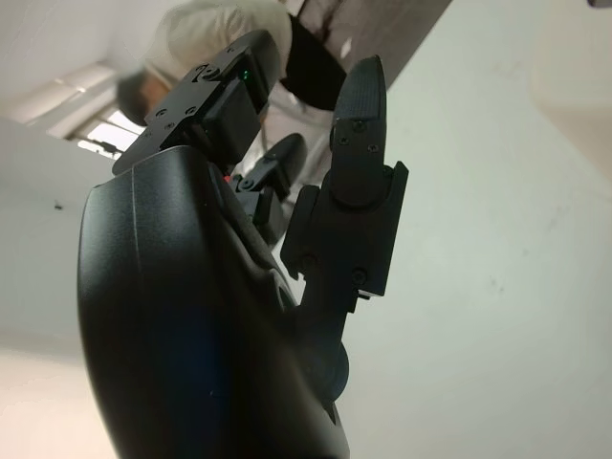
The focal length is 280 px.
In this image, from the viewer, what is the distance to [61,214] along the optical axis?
100.82 inches

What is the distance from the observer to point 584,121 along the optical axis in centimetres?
11.3

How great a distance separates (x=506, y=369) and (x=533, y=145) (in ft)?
0.619

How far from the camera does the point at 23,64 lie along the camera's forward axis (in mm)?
2315

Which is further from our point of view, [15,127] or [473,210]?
[15,127]

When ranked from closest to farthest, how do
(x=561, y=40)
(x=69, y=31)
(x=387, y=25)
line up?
(x=561, y=40)
(x=387, y=25)
(x=69, y=31)

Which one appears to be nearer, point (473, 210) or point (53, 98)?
point (473, 210)

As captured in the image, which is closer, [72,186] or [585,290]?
[585,290]

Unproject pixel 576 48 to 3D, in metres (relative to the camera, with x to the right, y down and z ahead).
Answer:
(0.111, -0.070, 0.109)

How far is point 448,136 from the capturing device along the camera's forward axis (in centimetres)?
32.8

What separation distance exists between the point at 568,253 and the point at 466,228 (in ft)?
0.267

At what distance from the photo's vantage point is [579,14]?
10.9cm

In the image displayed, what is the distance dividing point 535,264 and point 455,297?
0.232ft

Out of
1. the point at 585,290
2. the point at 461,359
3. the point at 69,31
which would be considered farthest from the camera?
the point at 69,31

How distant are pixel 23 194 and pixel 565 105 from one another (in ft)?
11.465

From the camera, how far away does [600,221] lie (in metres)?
0.194

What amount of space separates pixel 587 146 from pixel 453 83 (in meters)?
0.260

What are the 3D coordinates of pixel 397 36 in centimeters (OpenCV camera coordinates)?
(55.6, -104.6, 159.7)

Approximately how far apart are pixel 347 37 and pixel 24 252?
3.105 metres

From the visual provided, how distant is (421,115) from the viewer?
0.374 meters

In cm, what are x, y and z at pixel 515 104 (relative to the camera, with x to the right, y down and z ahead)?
(20.8, -11.2, 26.9)

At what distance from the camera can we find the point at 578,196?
0.687 feet

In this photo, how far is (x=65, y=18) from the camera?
2.265m
